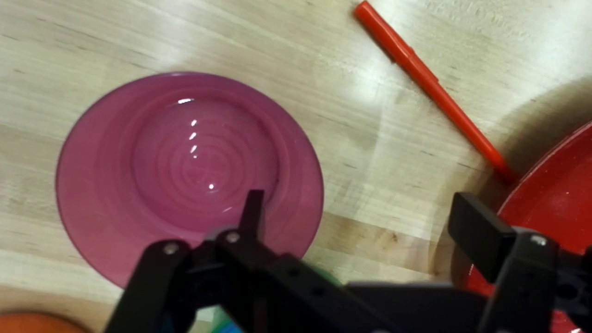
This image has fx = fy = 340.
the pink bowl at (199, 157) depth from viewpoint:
7.6 in.
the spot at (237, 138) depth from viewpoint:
7.6 in.
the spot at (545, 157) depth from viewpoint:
7.6 in.
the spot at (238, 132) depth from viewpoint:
7.6 in.
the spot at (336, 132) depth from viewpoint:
8.0 in.
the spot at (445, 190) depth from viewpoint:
8.8 in.
